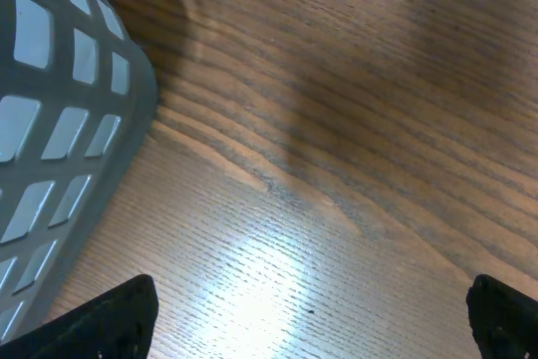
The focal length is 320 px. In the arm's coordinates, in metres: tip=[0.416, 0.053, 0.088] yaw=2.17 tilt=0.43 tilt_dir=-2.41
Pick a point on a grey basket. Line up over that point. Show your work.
Grey basket: at (73, 84)
Where the gripper would land: (318, 231)
Error right in the picture ≈ -0.090 m
Error up in the picture ≈ 0.068 m
Picture right, in the arm's axes = (cos(yaw), sin(yaw)) = (cos(2.17), sin(2.17)) = (-0.564, 0.826)
Picture up, in the arm's axes = (-sin(yaw), cos(yaw)) = (-0.826, -0.564)
Move = error right * picture right + error up * picture up = -0.090 * (-0.564, 0.826) + 0.068 * (-0.826, -0.564) = (-0.005, -0.113) m
Goal = tip + move = (0.416, 0.053) + (-0.005, -0.113) = (0.411, -0.060) m
Distance to move = sqrt((-0.005)^2 + (-0.113)^2) = 0.113 m
Lined up before moving (within 0.02 m)? 0.113 >= 0.02, so no
